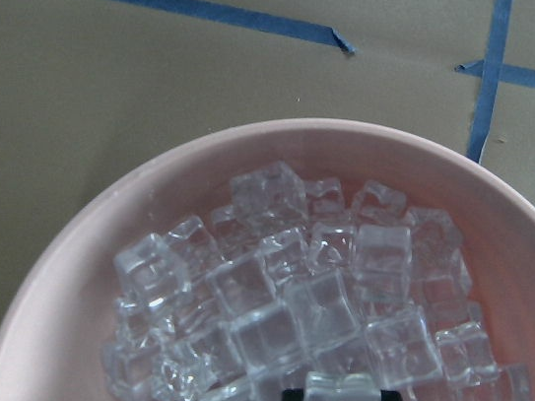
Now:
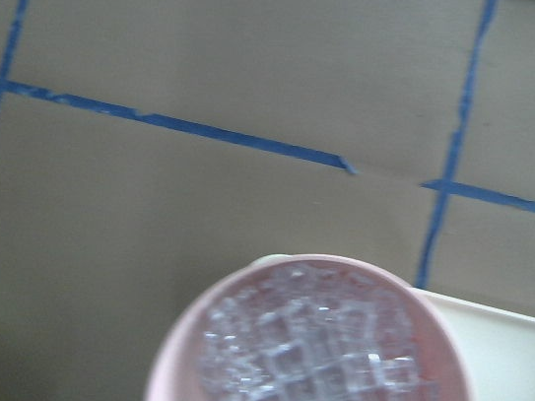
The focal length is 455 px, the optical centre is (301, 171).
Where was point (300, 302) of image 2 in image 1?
[281, 238]
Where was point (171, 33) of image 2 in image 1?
out of view
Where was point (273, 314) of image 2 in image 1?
[236, 260]
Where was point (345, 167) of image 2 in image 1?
[340, 45]
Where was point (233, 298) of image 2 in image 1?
[162, 235]
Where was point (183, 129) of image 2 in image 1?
out of view
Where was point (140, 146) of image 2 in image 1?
[13, 17]
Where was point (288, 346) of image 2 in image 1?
[264, 313]
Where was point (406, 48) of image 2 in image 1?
out of view
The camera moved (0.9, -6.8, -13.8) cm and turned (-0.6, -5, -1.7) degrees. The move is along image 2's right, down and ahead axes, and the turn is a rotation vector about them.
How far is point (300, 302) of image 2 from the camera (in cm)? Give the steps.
In image 1: (281, 238)
Lens distortion: small
Corrected for the turn = (281, 238) rotated by (0.6, 5, 1.7) degrees = (319, 233)
Shift in y = 233 - 302 = -69 px
Pixels from centre = 233 - 171 = 62 px
Depth = (focal length * move down - pixels from centre * move ahead) / shift = (455 * (-6.8) - 62 * (-13.8)) / (-69) = (-3094 - (-855.6)) / (-69) = -2238.4 / (-69) = 32.4 cm
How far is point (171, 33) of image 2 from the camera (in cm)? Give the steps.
In image 1: out of view, so can't triangulate
Depth by eye ~ 39.9 cm
